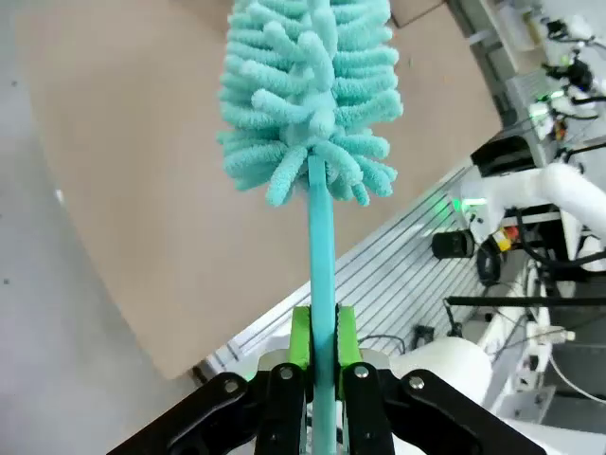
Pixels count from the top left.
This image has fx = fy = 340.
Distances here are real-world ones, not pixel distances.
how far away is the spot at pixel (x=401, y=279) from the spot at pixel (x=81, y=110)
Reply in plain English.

Measured point to point, the spot at pixel (x=81, y=110) and the spot at pixel (x=401, y=279) are 79.8 centimeters apart.

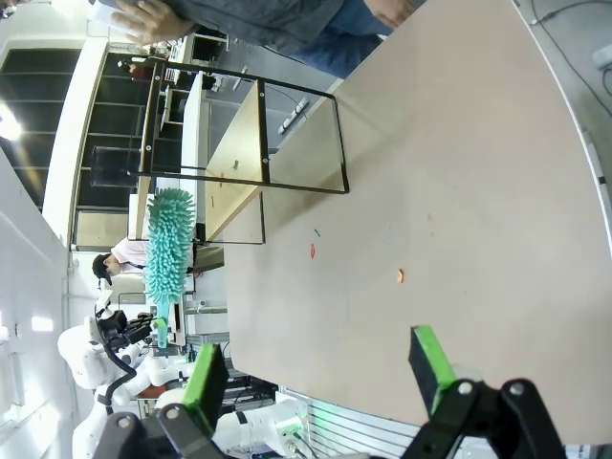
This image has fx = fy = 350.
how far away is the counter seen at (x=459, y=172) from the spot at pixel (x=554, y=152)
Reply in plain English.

Measured point to point, the spot at pixel (x=554, y=152) and the counter seen at (x=459, y=172) are 12.7 centimeters apart.

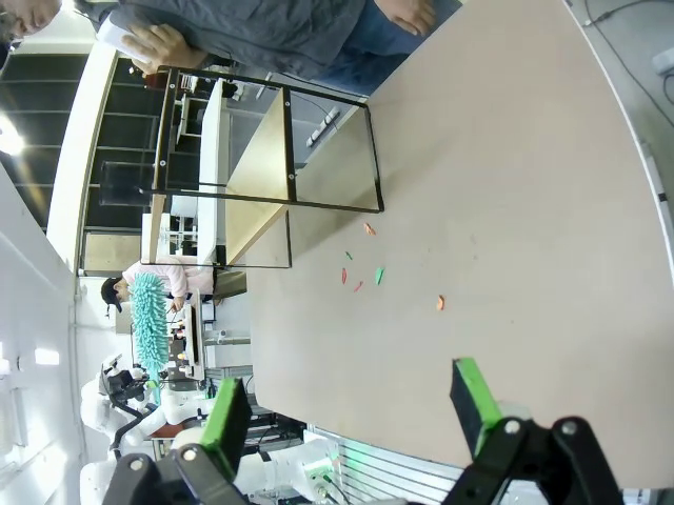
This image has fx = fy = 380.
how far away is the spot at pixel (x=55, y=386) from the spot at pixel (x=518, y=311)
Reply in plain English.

Measured point to point, the spot at pixel (x=518, y=311) and the spot at pixel (x=55, y=386) are 527.3 centimeters apart.

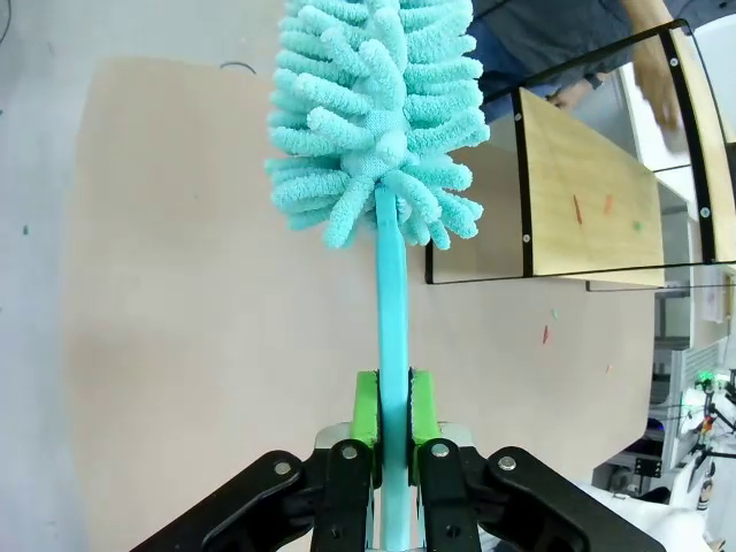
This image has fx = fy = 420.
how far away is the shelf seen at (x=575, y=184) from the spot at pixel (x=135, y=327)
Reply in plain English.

Measured point to point, the spot at pixel (x=135, y=327) and the shelf seen at (x=575, y=184) are 48.8 centimeters apart.

